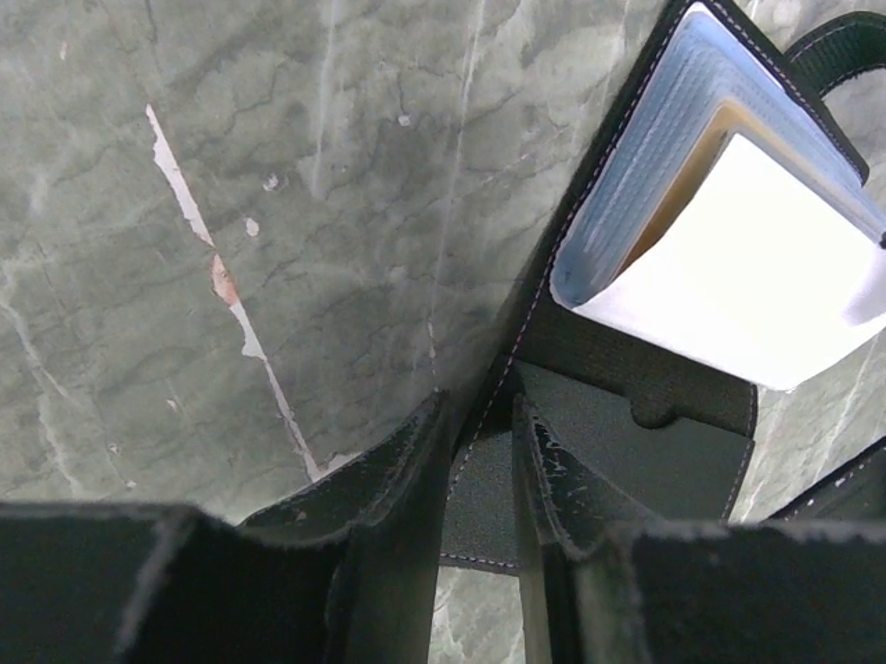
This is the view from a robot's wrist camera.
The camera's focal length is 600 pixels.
the black card holder seen at [680, 393] left-right relation to gripper - right
the black card holder seen at [680, 393] camera range - 176 mm
